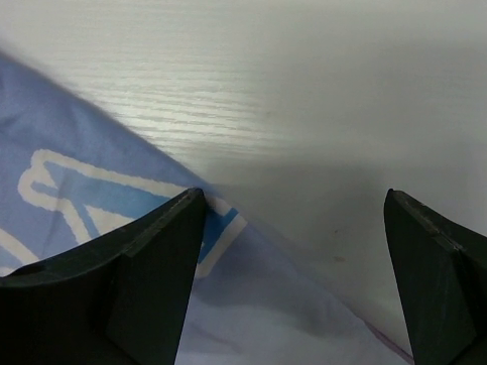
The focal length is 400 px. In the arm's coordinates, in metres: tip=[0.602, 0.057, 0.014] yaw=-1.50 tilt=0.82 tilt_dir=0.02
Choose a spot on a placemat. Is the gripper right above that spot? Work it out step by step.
Placemat: at (66, 163)
Going straight down, the gripper lands at: (292, 196)
Gap right in the picture ≈ -0.084 m
Gap up in the picture ≈ 0.013 m
Picture right, in the arm's axes = (cos(yaw), sin(yaw)) = (cos(-1.50), sin(-1.50)) = (0.071, -0.997)
Picture up, in the arm's axes = (-sin(yaw), cos(yaw)) = (0.997, 0.071)
Move = gap right * picture right + gap up * picture up = -0.084 * (0.071, -0.997) + 0.013 * (0.997, 0.071) = (0.007, 0.085) m
Goal = tip + move = (0.602, 0.057) + (0.007, 0.085) = (0.609, 0.142) m
Distance to move = sqrt(0.007^2 + 0.085^2) = 0.085 m
Lined up (within 0.02 m)? 0.085 >= 0.02, so no
